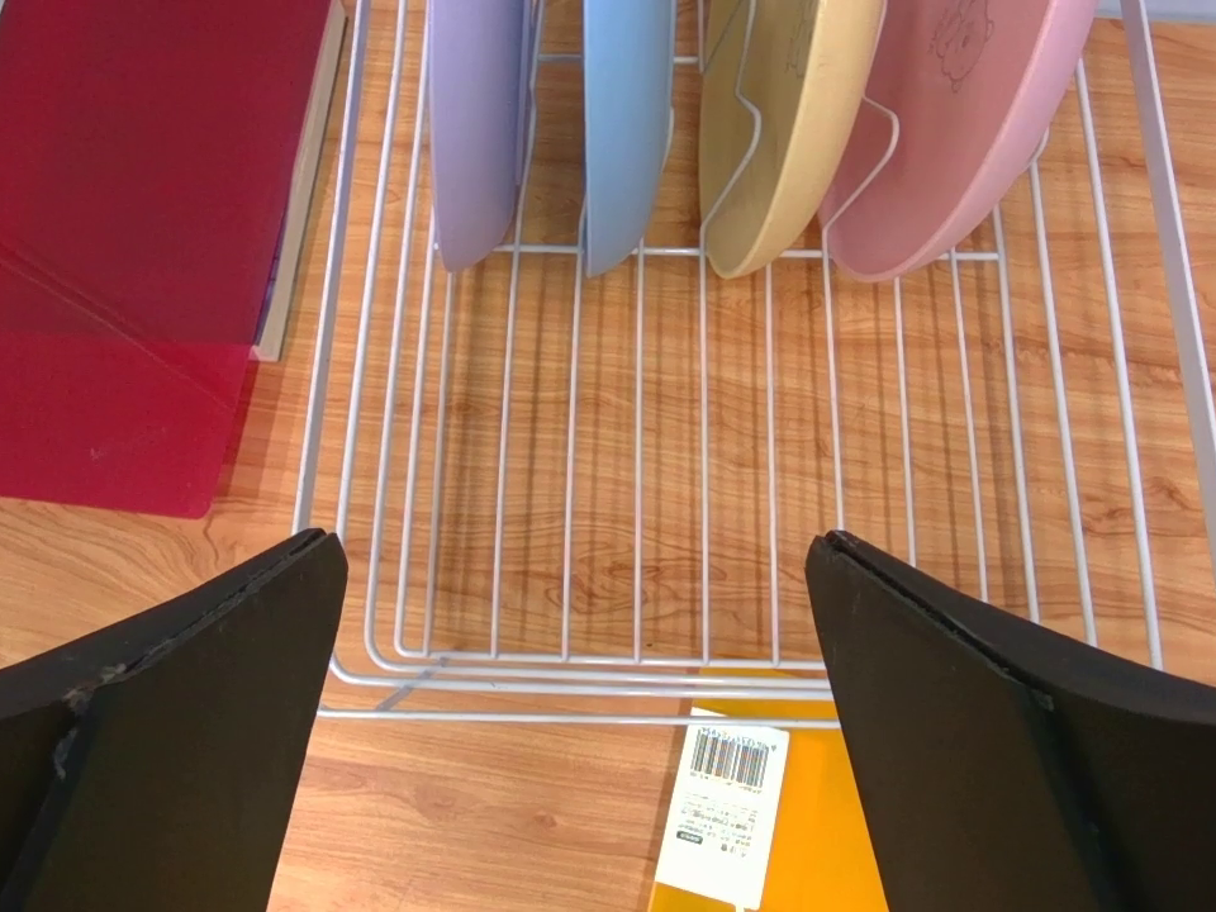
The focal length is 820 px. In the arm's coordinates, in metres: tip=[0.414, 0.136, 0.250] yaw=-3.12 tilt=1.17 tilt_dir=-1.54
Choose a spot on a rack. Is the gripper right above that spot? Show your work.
Rack: pixel (561, 580)
Going straight down, the gripper lands at: (591, 636)
Offset right in the picture ≈ -0.013 m
Offset up in the picture ≈ 0.025 m
Picture right, in the arm's axes = (cos(yaw), sin(yaw)) = (cos(-3.12), sin(-3.12)) = (-1.000, -0.022)
Picture up, in the arm's axes = (-sin(yaw), cos(yaw)) = (0.022, -1.000)
Move = offset right · picture right + offset up · picture up = -0.013 · (-1.000, -0.022) + 0.025 · (0.022, -1.000) = (0.014, -0.025) m
New position = tip + move = (0.414, 0.136) + (0.014, -0.025) = (0.428, 0.111) m
Length of the move = √(0.014² + (-0.025)²) = 0.029 m
Lined up (within 0.02 m)? 0.029 ≥ 0.02, so no
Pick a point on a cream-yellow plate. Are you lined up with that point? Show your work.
Cream-yellow plate: pixel (826, 39)
Going straight down, the gripper lands at: (591, 636)
Offset right in the picture ≈ 0.072 m
Offset up in the picture ≈ 0.152 m
Picture right, in the arm's axes = (cos(yaw), sin(yaw)) = (cos(-3.12), sin(-3.12)) = (-1.000, -0.022)
Picture up, in the arm's axes = (-sin(yaw), cos(yaw)) = (0.022, -1.000)
Move = offset right · picture right + offset up · picture up = 0.072 · (-1.000, -0.022) + 0.152 · (0.022, -1.000) = (-0.069, -0.154) m
New position = tip + move = (0.414, 0.136) + (-0.069, -0.154) = (0.345, -0.018) m
Length of the move = √((-0.069)² + (-0.154)²) = 0.169 m
Lined up (within 0.02 m)? 0.169 ≥ 0.02, so no
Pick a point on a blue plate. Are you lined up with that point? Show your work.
Blue plate: pixel (628, 143)
Going straight down, the gripper lands at: (591, 636)
Offset right in the picture ≈ 0.016 m
Offset up in the picture ≈ 0.139 m
Picture right, in the arm's axes = (cos(yaw), sin(yaw)) = (cos(-3.12), sin(-3.12)) = (-1.000, -0.022)
Picture up, in the arm's axes = (-sin(yaw), cos(yaw)) = (0.022, -1.000)
Move = offset right · picture right + offset up · picture up = 0.016 · (-1.000, -0.022) + 0.139 · (0.022, -1.000) = (-0.013, -0.139) m
New position = tip + move = (0.414, 0.136) + (-0.013, -0.139) = (0.401, -0.003) m
Length of the move = √((-0.013)² + (-0.139)²) = 0.140 m
Lined up (within 0.02 m)? 0.140 ≥ 0.02, so no
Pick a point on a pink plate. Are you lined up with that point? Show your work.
Pink plate: pixel (978, 58)
Going straight down, the gripper lands at: (591, 636)
Offset right in the picture ≈ 0.136 m
Offset up in the picture ≈ 0.179 m
Picture right, in the arm's axes = (cos(yaw), sin(yaw)) = (cos(-3.12), sin(-3.12)) = (-1.000, -0.022)
Picture up, in the arm's axes = (-sin(yaw), cos(yaw)) = (0.022, -1.000)
Move = offset right · picture right + offset up · picture up = 0.136 · (-1.000, -0.022) + 0.179 · (0.022, -1.000) = (-0.132, -0.182) m
New position = tip + move = (0.414, 0.136) + (-0.132, -0.182) = (0.282, -0.046) m
Length of the move = √((-0.132)² + (-0.182)²) = 0.225 m
Lined up (within 0.02 m)? 0.225 ≥ 0.02, so no
